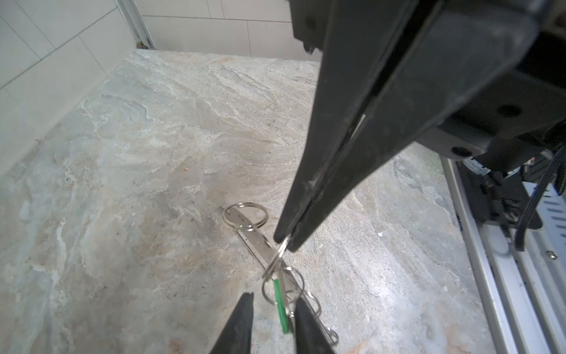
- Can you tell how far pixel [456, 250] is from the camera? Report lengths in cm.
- 24.7 centimeters
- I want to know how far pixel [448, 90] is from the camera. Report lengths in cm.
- 4.8 centimeters
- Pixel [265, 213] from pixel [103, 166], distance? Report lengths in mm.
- 292 millimeters
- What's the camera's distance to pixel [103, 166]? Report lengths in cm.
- 33.8 centimeters
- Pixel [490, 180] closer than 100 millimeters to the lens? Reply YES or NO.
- NO
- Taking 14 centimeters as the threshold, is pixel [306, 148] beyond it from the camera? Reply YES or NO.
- NO
